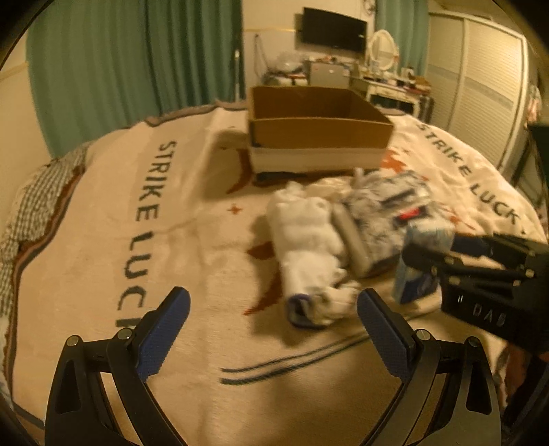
Input: How far does the box at (315, 138) lie from the point of view of this shot? Round it. Tell me briefly.
Output: Approximately 0.26 metres.
Input: the depth at the white socks at (309, 254)? Round it. Tell me briefly.
Output: It's about 0.19 metres away.
Input: The spot at (361, 94) or the spot at (162, 342), which one's closer? Tell me briefly.
Output: The spot at (162, 342).
Input: depth of the spot at (376, 322)
Round it. Tell me briefly.
Output: It's about 0.08 metres away.
Input: which is nearer, the spot at (169, 165) or the spot at (184, 135)
Tell me briefly.
Output: Should be the spot at (169, 165).
Input: Estimate how far from the lens the spot at (268, 400) is. Round it. Tell me briefly.
Output: It's 0.12 metres away.
Input: What distance is the spot at (394, 68) from the camera at? Round it. Tell me briefly.
Output: Roughly 1.57 metres.
